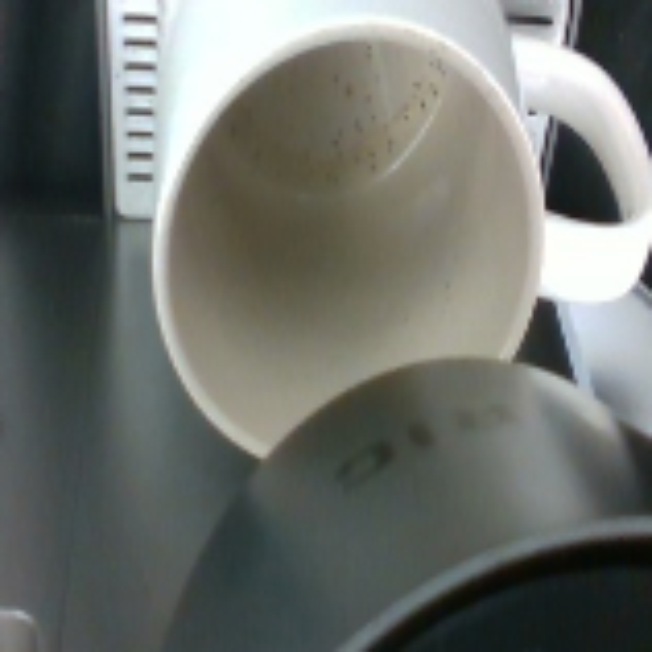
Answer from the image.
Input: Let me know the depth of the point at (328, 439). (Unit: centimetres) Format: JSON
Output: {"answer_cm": 14.6}
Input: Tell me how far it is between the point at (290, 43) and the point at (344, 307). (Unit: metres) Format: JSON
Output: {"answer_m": 0.095}
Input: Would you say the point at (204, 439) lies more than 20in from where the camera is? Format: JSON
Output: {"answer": false}
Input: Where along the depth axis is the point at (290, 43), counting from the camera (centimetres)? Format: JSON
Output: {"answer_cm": 21.8}
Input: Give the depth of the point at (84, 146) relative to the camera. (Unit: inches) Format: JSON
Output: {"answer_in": 13.8}
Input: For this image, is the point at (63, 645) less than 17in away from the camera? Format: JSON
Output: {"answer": true}
